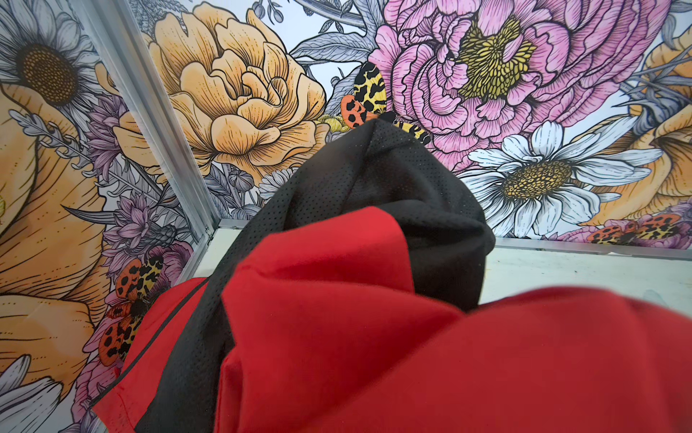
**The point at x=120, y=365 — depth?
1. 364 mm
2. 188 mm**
1.

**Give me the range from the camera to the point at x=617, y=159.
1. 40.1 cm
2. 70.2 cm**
1.

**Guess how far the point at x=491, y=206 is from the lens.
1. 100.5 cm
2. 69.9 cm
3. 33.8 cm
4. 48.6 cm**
4.

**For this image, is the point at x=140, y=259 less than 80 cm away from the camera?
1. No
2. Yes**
2.

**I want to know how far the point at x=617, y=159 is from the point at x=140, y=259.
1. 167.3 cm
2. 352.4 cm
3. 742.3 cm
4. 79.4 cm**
4.

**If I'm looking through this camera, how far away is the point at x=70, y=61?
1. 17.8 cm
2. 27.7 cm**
2.

